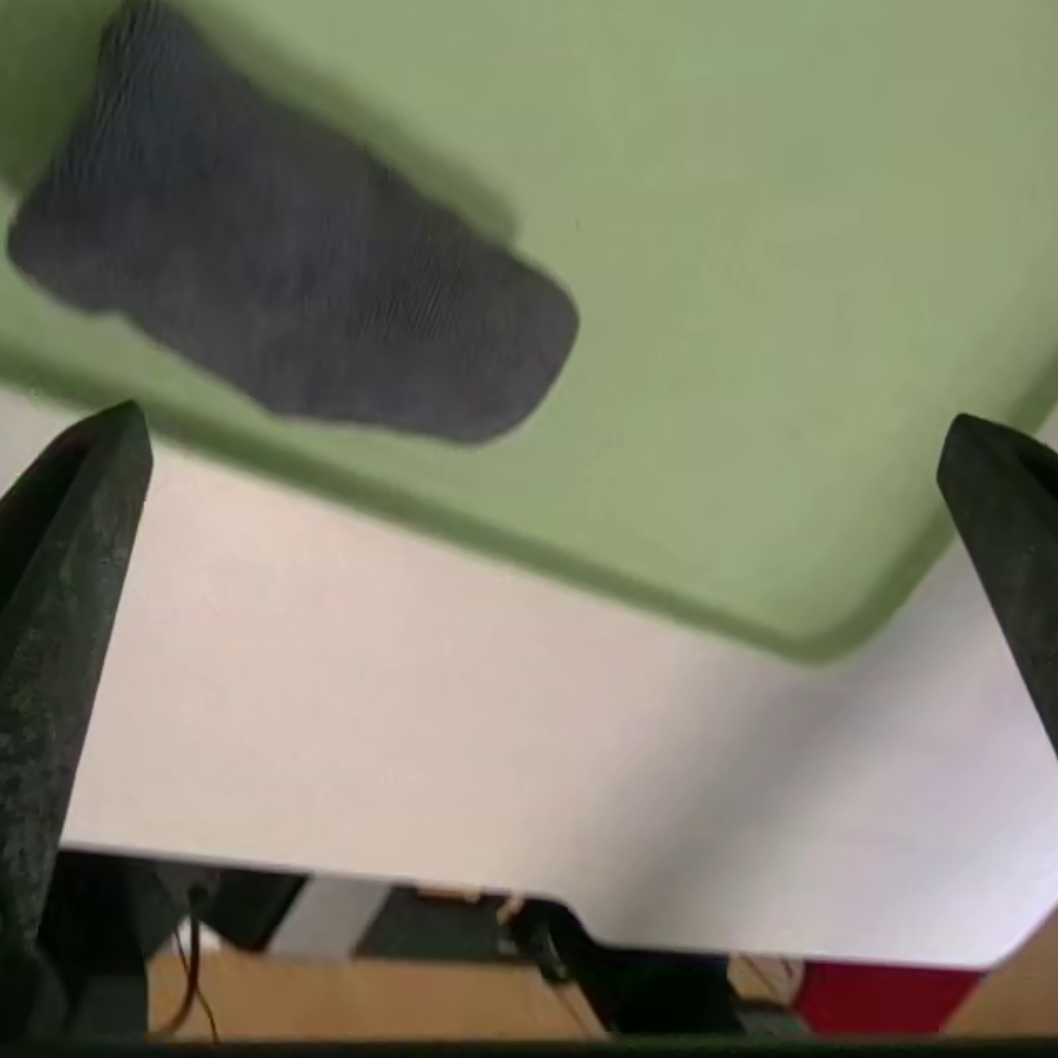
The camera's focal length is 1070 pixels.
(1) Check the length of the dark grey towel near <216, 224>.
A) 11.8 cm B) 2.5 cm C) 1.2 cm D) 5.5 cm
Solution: A) 11.8 cm
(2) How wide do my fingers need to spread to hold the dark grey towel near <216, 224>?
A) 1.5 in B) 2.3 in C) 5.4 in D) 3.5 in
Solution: B) 2.3 in
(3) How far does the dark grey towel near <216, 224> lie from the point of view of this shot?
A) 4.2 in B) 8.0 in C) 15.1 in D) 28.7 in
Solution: B) 8.0 in
